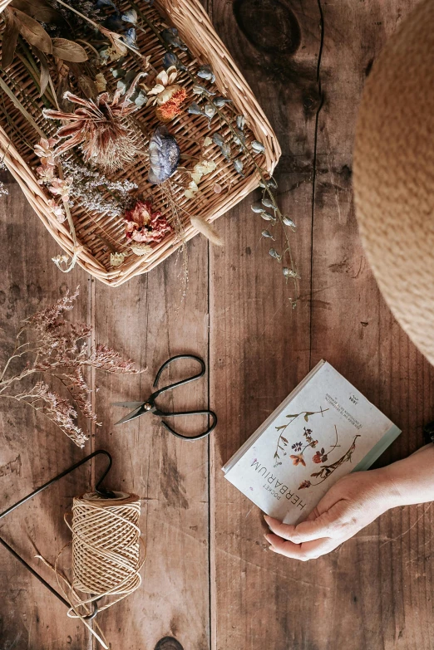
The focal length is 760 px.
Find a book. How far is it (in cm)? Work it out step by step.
Location: (309, 445)
Endpoints: (248, 496), (366, 398)
Span in pixels = sqrt((366 - 248)^2 + (496 - 398)^2) = 153 px
Physical span ≈ 17.4 cm
Depth = focal length * physical span / span in pixels = 760 * 17.4 / 153 = 86.4 cm
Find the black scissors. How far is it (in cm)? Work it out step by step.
Location: (160, 413)
Endpoints: (115, 422), (212, 411)
Span in pixels = sqrt((212 - 115)^2 + (422 - 411)^2) = 98 px
Physical span ≈ 10.9 cm
Depth = focal length * physical span / span in pixels = 760 * 10.9 / 98 = 84.5 cm
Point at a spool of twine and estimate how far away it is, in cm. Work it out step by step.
Location: (106, 545)
Endpoints: (106, 499), (106, 607)
Span in pixels = 607 - 499 = 108 px
Physical span ≈ 11.6 cm
Depth = focal length * physical span / span in pixels = 760 * 11.6 / 108 = 81.6 cm
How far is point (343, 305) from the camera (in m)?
0.865
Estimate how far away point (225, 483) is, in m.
0.874
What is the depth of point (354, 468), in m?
0.859
